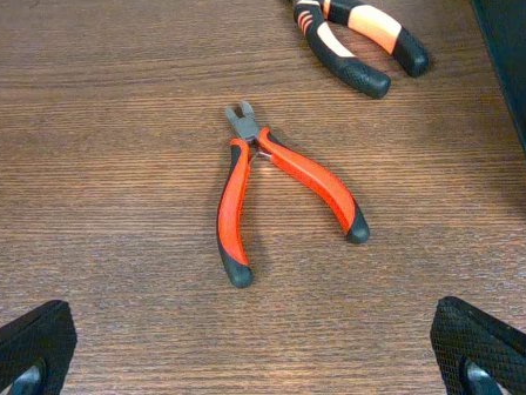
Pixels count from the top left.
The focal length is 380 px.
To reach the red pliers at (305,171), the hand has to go right.
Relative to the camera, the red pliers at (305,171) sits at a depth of 20.2 cm.
